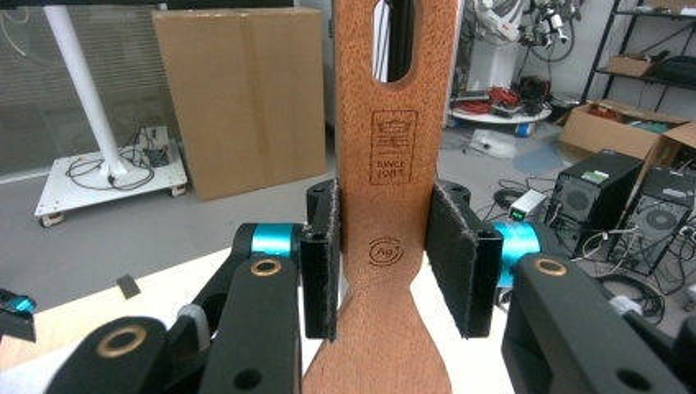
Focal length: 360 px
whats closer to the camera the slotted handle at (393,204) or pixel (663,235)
slotted handle at (393,204)
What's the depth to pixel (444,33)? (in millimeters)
79
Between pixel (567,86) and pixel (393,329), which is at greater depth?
pixel (567,86)
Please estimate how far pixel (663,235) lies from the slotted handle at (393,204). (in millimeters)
1664
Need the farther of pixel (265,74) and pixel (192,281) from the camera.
pixel (265,74)
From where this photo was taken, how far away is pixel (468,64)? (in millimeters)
2798
